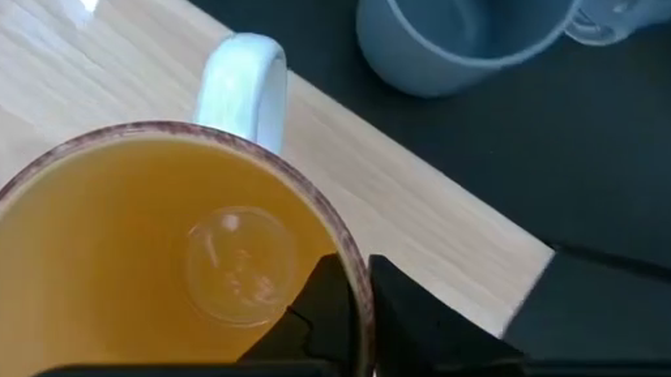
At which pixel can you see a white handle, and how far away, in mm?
(246,77), 116 mm

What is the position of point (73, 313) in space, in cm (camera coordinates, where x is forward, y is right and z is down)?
(10.8, -7.0, 3.3)

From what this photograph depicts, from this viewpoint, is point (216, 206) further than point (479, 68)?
No

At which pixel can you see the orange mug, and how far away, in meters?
[145,266], 0.129 meters

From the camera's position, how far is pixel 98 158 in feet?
0.298

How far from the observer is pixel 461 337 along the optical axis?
65mm

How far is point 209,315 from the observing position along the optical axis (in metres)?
0.142

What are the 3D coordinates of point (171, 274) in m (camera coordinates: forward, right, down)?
(0.138, -0.055, 0.029)

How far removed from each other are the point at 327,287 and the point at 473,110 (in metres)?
0.222

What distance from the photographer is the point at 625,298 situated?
28.8 centimetres

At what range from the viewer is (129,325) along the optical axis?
0.397 feet

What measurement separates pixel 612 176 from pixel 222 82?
0.899ft

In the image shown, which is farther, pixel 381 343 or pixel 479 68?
pixel 479 68

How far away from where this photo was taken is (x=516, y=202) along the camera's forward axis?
0.916ft

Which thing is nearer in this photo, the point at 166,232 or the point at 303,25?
the point at 166,232

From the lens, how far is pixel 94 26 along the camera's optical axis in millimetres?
208

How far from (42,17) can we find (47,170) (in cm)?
16.8

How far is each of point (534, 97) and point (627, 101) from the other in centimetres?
6.3

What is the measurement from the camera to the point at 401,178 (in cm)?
22.5
